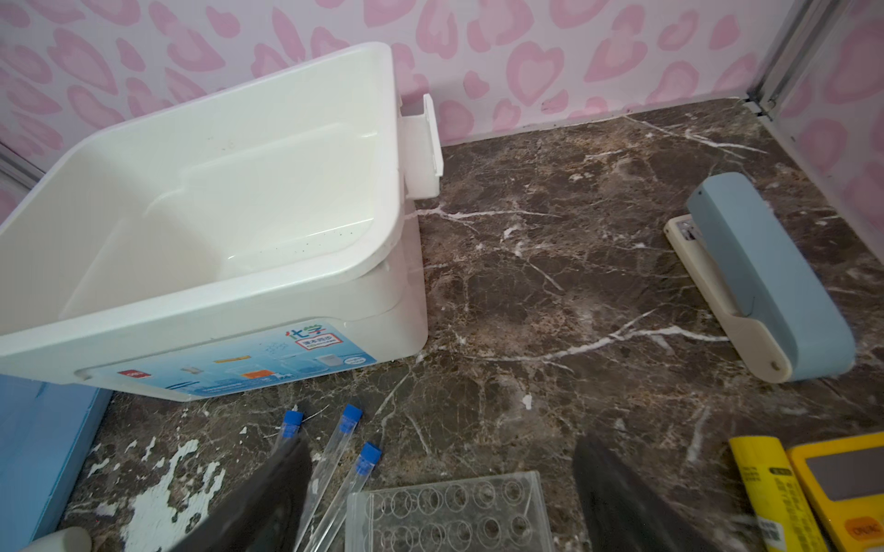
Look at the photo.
Compared with the yellow glue stick at pixel (770, 492), the jaws are further to the left in the image.
As seen in the photo, from the grey-blue stapler at pixel (765, 282) the gripper is off to the left.
The vertical direction in the picture that takes the grey-blue stapler at pixel (765, 282) to the yellow glue stick at pixel (770, 492) is down.
